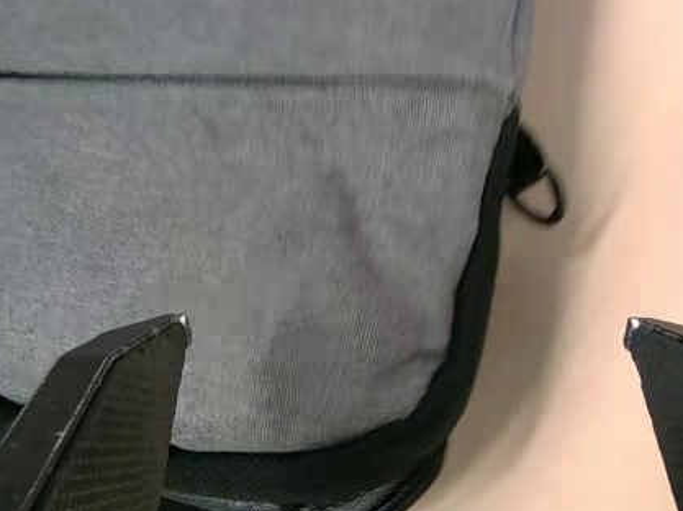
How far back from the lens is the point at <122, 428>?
7.3 cm
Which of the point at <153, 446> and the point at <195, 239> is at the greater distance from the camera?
the point at <195, 239>
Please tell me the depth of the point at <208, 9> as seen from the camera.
15.6 cm
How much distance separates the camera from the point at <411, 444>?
12.2 cm
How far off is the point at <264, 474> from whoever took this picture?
12.0 cm
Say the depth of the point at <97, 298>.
13.9 cm
